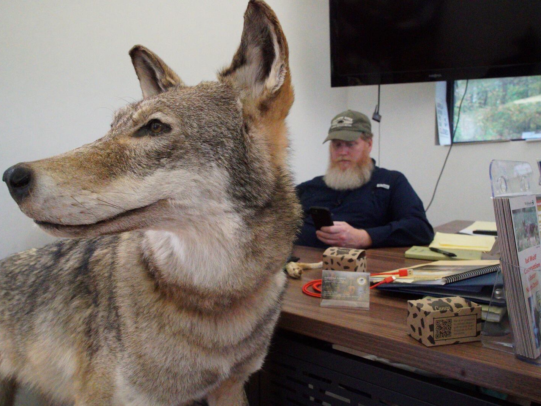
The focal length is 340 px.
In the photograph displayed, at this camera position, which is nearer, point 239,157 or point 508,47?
point 239,157

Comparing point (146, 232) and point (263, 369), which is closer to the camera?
point (146, 232)

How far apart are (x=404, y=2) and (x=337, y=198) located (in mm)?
1598

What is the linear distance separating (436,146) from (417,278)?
2708 millimetres

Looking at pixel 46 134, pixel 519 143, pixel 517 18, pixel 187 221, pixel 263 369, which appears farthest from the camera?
pixel 519 143

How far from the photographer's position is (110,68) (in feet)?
4.91

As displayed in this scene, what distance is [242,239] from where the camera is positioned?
0.78m

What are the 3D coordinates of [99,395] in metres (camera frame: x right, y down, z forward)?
(-0.38, 0.42, 0.76)

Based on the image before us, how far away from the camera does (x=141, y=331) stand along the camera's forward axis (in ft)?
2.49

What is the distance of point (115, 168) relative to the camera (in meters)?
0.71

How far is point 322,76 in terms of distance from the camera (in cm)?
318

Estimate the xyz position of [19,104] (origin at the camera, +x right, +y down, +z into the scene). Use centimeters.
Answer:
(-89, -35, 123)

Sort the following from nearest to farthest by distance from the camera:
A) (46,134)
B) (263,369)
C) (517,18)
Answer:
(263,369) < (46,134) < (517,18)

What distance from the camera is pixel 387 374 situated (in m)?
0.78

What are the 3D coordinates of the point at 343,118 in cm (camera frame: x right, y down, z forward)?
(50, -58, 235)

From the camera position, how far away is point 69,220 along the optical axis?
2.07 feet

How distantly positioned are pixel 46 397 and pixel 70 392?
225 mm

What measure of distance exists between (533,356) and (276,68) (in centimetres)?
80

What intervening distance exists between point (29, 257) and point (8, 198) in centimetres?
30

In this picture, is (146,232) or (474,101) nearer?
(146,232)

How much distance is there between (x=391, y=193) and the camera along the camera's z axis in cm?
227

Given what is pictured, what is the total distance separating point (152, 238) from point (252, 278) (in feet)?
0.88

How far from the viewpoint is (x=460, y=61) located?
261 cm
